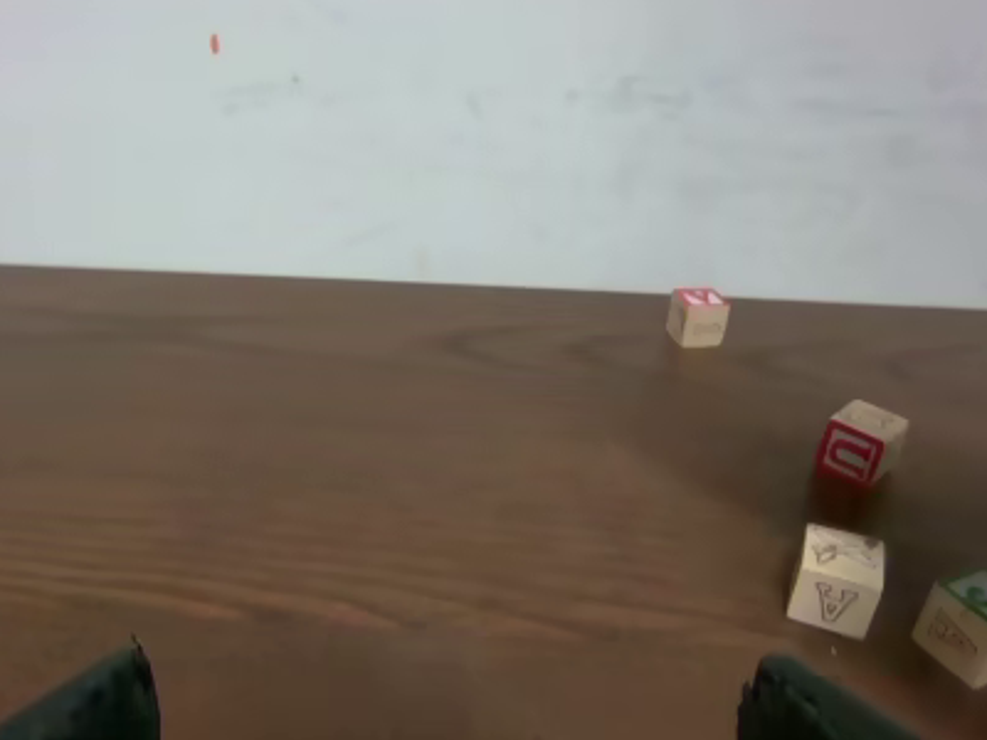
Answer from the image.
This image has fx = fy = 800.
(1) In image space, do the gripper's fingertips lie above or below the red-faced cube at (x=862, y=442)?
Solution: Below.
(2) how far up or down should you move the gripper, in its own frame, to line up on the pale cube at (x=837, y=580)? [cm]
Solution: 12.2 down
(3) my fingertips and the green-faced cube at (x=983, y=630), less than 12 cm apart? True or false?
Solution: False.
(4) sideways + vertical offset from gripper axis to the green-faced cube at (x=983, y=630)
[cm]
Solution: 19.5 to the right, 12.8 down
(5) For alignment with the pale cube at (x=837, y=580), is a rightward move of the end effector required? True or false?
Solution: True.
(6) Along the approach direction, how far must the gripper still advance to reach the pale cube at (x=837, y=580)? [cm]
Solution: 17.8
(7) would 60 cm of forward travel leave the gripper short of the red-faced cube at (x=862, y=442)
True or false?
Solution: False.
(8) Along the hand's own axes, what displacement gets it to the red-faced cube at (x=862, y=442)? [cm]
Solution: 20.2 to the right, 11.5 down, 27.6 forward
